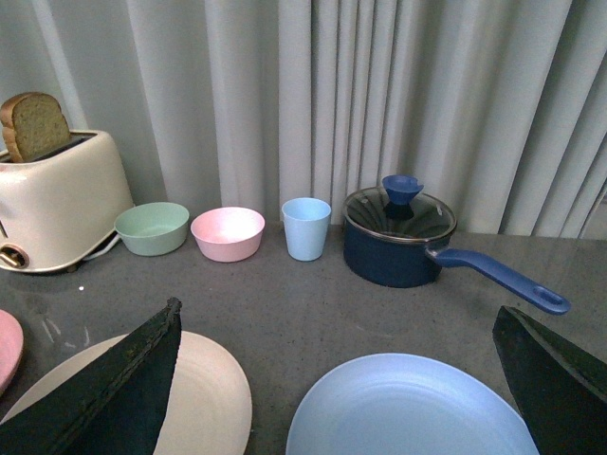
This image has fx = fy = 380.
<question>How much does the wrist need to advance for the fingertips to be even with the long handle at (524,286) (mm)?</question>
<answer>257 millimeters</answer>
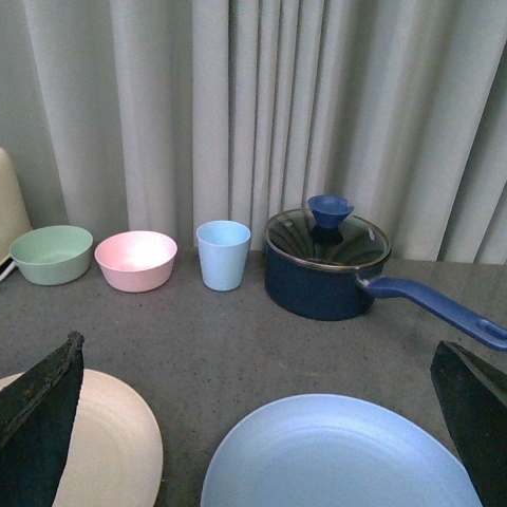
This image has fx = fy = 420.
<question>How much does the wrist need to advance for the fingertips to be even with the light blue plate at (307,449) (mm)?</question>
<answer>165 millimeters</answer>
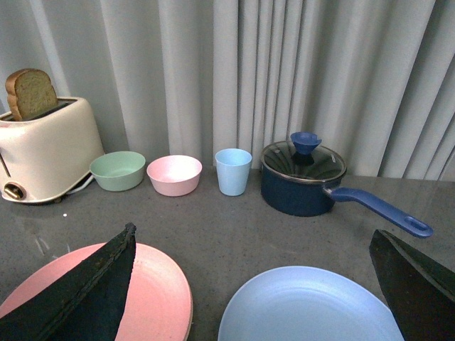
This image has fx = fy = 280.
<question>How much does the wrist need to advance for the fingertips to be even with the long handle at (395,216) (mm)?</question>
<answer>255 millimeters</answer>
